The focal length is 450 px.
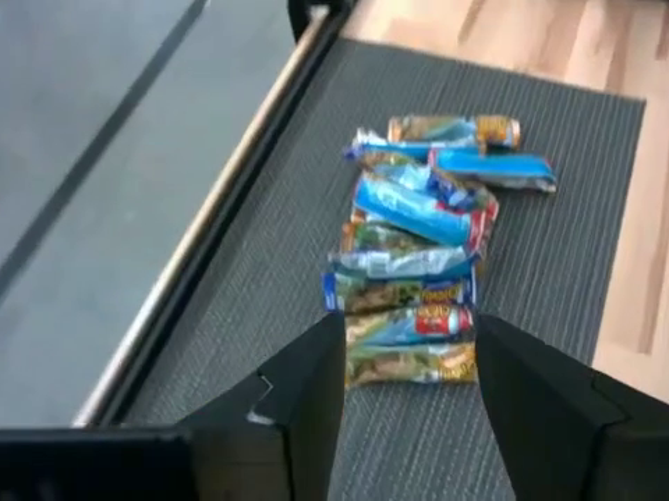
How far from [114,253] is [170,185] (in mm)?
280

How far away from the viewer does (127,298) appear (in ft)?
4.58

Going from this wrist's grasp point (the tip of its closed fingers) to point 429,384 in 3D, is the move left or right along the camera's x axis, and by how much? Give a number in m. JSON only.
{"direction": "right", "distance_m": 0.062}

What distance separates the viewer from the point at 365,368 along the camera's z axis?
364mm

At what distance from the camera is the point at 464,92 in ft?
1.61

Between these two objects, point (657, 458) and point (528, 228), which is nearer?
point (657, 458)

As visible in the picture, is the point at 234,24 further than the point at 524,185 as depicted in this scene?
Yes

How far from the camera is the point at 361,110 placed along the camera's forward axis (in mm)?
503

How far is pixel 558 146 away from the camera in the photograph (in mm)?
447

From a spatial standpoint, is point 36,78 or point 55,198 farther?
point 36,78

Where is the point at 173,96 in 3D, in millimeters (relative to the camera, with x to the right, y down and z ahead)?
(-590, -569, 1719)

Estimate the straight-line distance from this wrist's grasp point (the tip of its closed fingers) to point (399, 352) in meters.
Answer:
0.26

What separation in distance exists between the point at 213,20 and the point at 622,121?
5.899 ft

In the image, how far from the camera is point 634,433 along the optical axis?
5.2cm

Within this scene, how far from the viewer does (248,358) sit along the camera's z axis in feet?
1.34

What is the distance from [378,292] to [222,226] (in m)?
0.17

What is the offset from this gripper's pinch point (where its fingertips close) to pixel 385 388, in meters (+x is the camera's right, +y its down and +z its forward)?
(0.025, 0.097, 0.271)

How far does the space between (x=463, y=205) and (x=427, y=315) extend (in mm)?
101

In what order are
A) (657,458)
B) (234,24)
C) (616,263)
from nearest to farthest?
(657,458) → (616,263) → (234,24)

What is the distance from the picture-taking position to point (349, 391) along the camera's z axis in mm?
383

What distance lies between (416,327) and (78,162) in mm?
1663

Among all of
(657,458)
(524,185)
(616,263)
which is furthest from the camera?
(524,185)

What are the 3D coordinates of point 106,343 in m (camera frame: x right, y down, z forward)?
(-0.654, 0.268, 1.350)

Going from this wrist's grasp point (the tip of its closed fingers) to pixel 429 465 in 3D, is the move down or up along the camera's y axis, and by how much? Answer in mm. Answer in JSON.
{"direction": "down", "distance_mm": 151}

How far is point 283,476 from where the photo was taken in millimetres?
57

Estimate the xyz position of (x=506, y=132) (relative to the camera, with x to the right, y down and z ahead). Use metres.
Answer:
(0.175, -0.119, 0.445)

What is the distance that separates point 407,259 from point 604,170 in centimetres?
22.9
